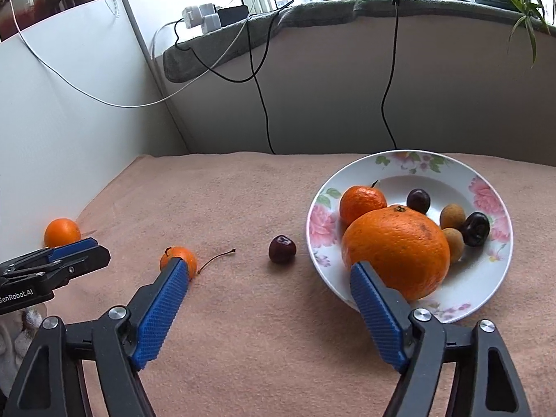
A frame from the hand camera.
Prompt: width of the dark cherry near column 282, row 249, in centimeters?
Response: 2.4 centimeters

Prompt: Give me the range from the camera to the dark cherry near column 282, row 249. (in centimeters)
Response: 21.2 centimeters

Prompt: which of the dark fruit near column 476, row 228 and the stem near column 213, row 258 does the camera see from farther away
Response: The stem

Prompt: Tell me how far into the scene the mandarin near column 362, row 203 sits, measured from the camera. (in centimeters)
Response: 18.5 centimeters

